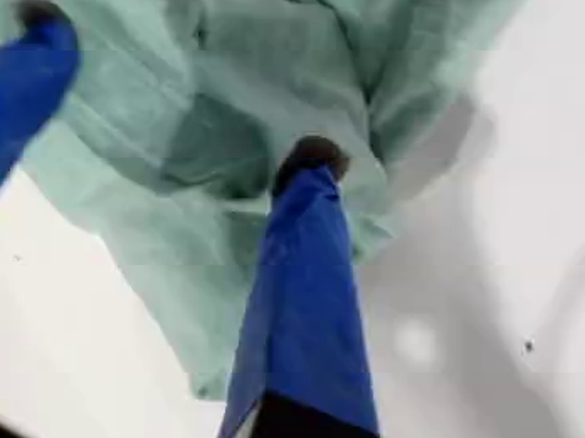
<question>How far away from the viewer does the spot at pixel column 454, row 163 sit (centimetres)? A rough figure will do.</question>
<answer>From the lens, the spot at pixel column 454, row 163 is about 23 centimetres away.</answer>
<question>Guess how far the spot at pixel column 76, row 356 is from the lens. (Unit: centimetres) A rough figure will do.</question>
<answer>The estimated depth of the spot at pixel column 76, row 356 from the camera is 31 centimetres.</answer>
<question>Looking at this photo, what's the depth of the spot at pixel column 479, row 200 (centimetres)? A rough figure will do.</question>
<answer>The distance between the lens and the spot at pixel column 479, row 200 is 23 centimetres.</answer>
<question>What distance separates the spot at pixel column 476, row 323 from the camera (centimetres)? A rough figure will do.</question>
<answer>Relative to the camera, the spot at pixel column 476, row 323 sits at a depth of 24 centimetres.</answer>
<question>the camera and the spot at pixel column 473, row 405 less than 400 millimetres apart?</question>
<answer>yes</answer>
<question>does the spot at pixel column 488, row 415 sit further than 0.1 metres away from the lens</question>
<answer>yes</answer>
